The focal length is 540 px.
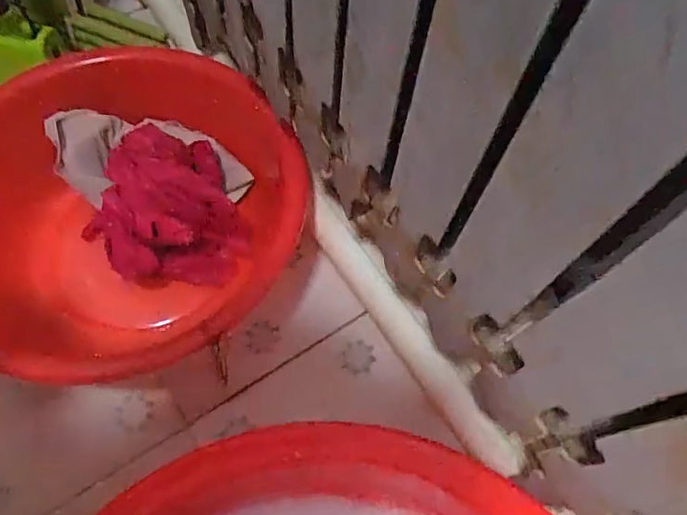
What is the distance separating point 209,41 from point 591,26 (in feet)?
1.801

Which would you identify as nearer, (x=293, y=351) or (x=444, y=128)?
(x=444, y=128)

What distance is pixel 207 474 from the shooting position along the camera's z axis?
0.399 meters

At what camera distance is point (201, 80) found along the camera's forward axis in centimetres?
60.7

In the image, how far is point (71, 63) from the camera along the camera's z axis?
58.5 cm

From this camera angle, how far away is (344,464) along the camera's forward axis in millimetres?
411

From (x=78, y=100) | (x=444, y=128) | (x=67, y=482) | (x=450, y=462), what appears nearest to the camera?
(x=444, y=128)

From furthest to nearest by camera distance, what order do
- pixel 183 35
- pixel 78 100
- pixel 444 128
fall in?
pixel 183 35 → pixel 78 100 → pixel 444 128

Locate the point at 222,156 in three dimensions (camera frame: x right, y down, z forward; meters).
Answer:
(-0.148, -0.124, 0.647)

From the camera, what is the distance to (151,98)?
62.1cm

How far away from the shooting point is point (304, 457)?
1.344ft

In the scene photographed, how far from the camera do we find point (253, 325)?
59.5cm

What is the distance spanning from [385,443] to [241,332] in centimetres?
24.5

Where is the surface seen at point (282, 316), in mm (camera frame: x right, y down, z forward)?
(-69, 65, 606)

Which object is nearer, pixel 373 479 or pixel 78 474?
pixel 373 479

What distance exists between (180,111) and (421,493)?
485 millimetres

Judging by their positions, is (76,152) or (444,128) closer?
(444,128)

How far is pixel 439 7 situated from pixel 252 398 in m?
0.449

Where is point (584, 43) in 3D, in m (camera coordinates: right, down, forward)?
(0.082, -0.073, 0.180)

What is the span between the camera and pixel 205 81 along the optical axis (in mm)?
608

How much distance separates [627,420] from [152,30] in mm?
674

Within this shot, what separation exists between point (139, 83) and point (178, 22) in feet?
0.799

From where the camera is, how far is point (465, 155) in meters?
0.341
